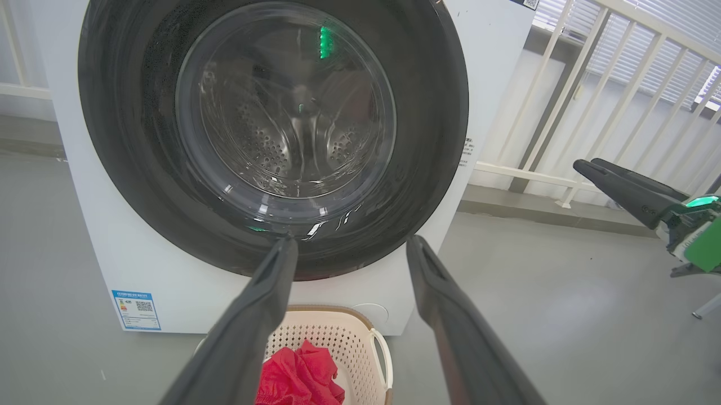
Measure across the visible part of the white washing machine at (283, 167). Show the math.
Actual size ~ 58.4 cm
Edge pixels: (70, 167), (472, 167)
Apparent size = 472 - 70 = 402 px
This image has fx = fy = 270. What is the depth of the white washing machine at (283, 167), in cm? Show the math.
Depth = focal length * actual size / apparent size = 270 * 58.4 / 402 = 39.2 cm
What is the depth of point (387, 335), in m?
0.619
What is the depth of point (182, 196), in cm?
37.3
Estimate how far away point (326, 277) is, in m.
0.464
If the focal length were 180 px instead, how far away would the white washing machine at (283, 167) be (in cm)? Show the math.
Depth = focal length * actual size / apparent size = 180 * 58.4 / 402 = 26.1 cm
